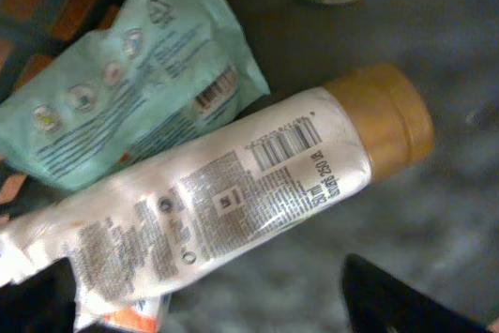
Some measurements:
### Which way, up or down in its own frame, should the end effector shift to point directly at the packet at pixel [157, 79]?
up

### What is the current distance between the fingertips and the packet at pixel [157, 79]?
9.0 cm

